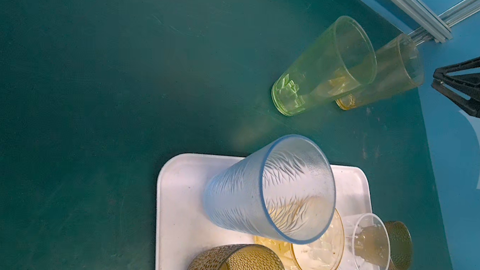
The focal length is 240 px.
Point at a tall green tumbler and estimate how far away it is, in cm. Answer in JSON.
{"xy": [336, 66], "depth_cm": 27.4}
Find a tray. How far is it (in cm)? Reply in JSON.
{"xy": [186, 232], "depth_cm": 26.6}
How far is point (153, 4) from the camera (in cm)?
29.4
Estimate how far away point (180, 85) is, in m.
0.29
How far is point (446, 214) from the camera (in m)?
0.70
